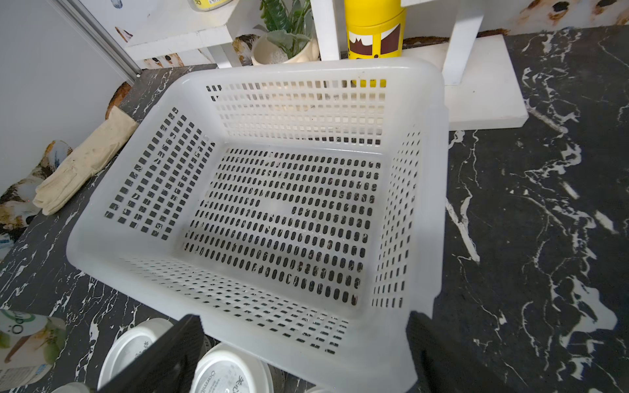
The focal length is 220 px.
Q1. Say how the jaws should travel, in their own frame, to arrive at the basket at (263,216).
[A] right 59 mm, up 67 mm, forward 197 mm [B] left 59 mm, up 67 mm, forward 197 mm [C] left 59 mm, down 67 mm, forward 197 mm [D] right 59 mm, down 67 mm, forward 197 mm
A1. C

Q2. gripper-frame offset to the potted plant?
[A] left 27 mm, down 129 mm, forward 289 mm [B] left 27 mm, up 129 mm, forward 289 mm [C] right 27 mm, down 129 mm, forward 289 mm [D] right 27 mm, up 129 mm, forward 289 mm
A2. B

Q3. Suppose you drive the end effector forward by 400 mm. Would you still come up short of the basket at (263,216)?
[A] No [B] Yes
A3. A

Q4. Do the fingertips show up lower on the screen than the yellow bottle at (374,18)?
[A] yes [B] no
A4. A

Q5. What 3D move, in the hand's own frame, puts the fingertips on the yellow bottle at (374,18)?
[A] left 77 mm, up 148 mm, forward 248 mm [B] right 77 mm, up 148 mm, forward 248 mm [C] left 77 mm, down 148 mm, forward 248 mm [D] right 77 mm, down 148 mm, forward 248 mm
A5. B

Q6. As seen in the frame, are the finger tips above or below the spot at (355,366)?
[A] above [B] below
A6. A

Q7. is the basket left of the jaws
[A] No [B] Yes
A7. B

